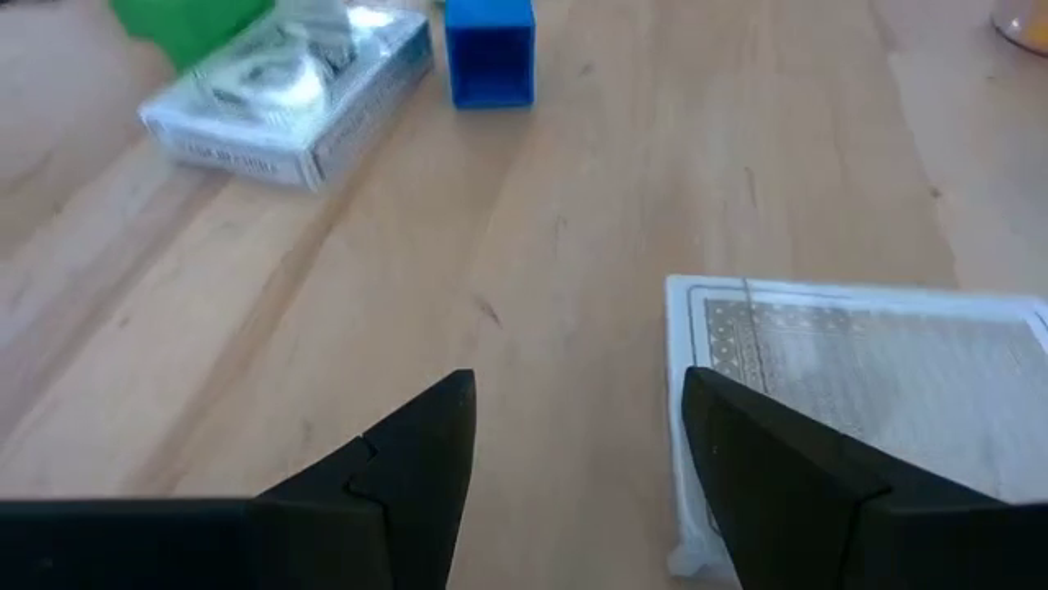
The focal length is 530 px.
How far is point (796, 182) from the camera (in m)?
0.174
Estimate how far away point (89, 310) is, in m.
0.146
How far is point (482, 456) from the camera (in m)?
0.121
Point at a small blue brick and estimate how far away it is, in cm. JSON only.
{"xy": [485, 84], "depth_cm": 20.3}
